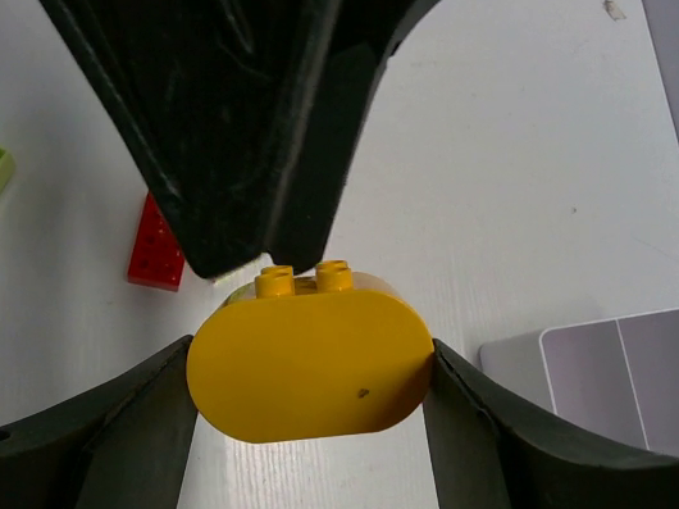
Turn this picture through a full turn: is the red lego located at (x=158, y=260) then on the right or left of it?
left
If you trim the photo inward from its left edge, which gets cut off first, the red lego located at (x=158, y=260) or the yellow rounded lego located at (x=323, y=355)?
the red lego
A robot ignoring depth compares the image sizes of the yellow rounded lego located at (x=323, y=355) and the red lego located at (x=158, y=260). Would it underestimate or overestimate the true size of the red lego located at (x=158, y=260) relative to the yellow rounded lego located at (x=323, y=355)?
underestimate
